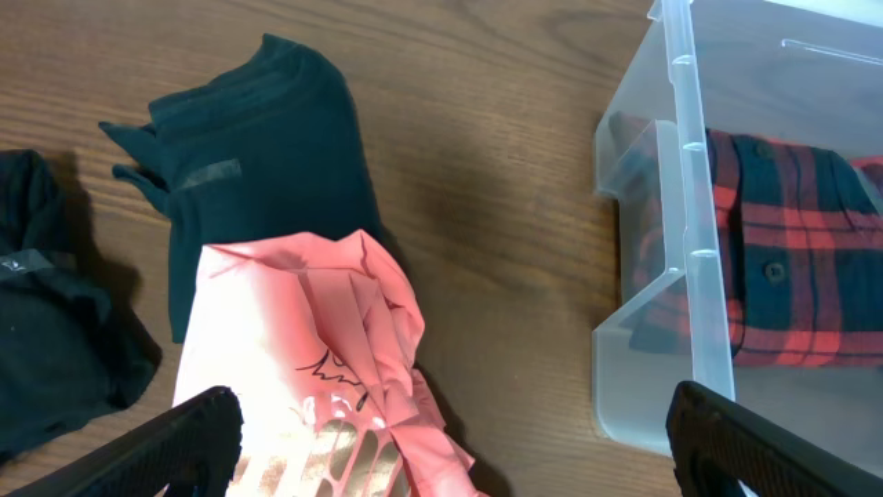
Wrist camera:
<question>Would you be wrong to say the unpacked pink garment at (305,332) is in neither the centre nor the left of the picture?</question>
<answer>yes</answer>
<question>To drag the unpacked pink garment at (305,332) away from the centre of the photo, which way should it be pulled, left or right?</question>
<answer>left</answer>
